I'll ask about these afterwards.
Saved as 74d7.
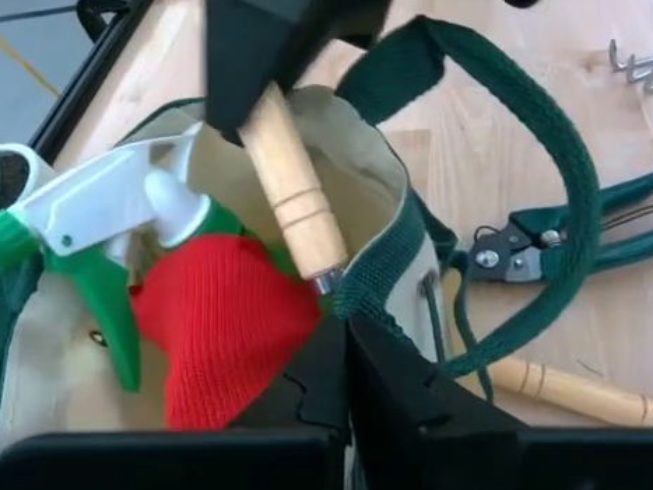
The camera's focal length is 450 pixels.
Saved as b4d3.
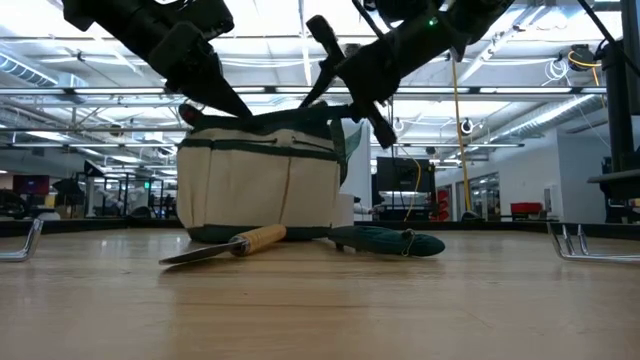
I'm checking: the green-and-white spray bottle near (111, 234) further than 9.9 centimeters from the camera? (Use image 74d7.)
yes

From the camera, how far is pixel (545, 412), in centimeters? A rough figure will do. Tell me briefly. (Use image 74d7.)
23 centimeters or so.

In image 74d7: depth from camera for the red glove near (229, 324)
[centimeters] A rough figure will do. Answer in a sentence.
It's roughly 12 centimeters from the lens.

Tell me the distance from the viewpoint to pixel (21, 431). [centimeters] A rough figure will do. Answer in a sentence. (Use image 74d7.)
I'd estimate 13 centimeters.

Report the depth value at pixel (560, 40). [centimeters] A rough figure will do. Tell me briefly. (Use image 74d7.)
About 38 centimeters.

